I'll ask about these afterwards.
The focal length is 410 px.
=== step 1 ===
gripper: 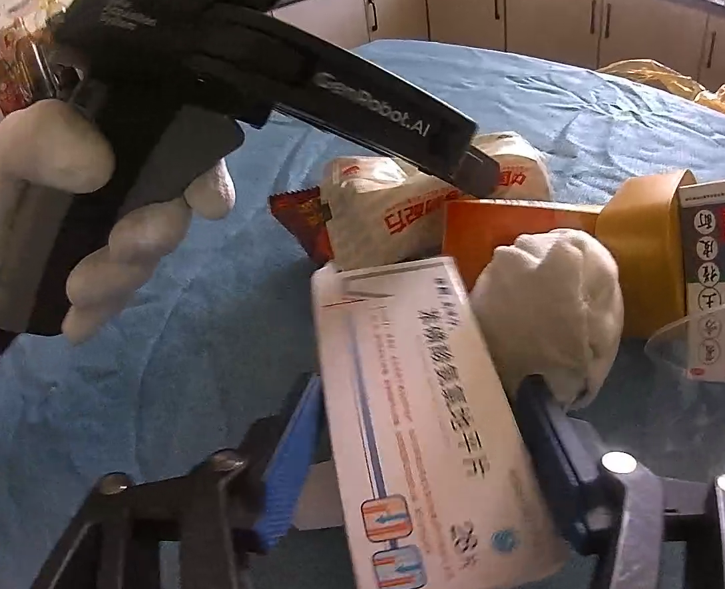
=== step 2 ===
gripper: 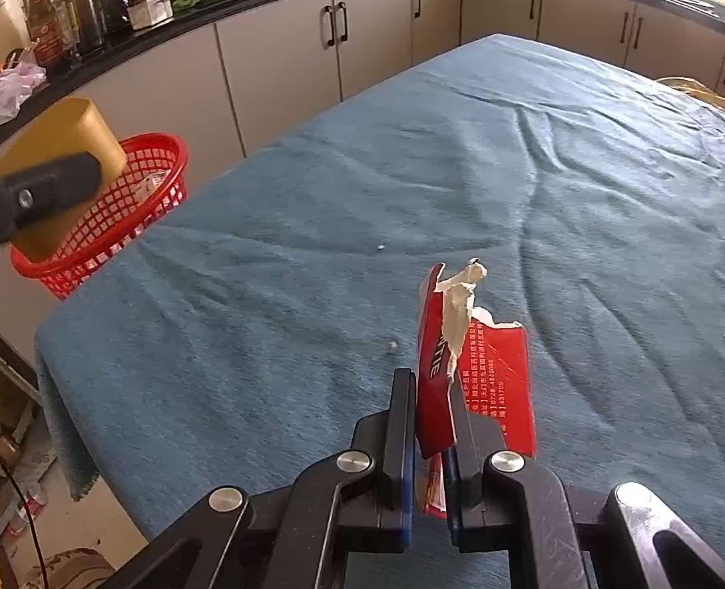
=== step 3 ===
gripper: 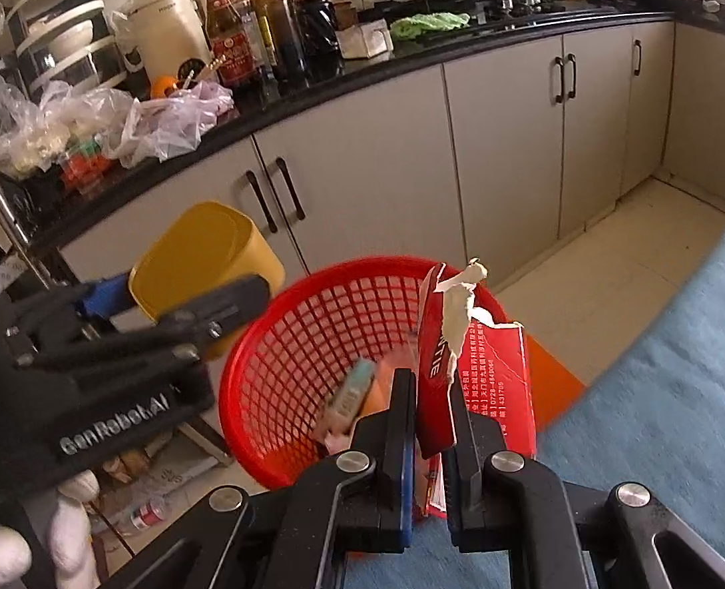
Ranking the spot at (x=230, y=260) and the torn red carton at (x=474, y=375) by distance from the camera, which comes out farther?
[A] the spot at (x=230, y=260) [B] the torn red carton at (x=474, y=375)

[A] the spot at (x=230, y=260)

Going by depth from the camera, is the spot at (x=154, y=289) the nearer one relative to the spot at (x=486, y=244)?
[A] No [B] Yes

[B] Yes

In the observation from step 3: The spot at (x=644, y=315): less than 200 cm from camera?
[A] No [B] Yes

[B] Yes

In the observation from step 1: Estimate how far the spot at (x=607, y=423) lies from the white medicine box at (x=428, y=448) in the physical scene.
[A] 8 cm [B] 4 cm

[A] 8 cm

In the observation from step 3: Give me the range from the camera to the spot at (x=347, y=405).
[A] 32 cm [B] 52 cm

[A] 32 cm

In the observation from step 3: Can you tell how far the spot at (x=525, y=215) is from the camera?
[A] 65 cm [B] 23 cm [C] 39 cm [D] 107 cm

[D] 107 cm

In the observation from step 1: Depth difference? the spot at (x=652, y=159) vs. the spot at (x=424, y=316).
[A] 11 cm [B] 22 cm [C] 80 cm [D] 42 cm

[A] 11 cm

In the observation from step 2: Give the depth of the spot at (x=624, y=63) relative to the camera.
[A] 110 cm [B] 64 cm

[A] 110 cm

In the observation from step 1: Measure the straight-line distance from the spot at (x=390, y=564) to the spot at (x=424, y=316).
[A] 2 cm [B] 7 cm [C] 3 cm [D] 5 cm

[B] 7 cm

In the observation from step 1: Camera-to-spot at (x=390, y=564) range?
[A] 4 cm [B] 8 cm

[B] 8 cm

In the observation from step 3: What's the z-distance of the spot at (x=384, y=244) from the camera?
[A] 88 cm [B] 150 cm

[A] 88 cm

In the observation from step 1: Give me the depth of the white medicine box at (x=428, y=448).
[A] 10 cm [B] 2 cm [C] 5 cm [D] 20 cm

[A] 10 cm

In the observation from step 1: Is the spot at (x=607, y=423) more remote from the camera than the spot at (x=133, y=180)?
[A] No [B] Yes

[B] Yes

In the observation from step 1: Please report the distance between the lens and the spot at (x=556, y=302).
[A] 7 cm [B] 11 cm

[B] 11 cm

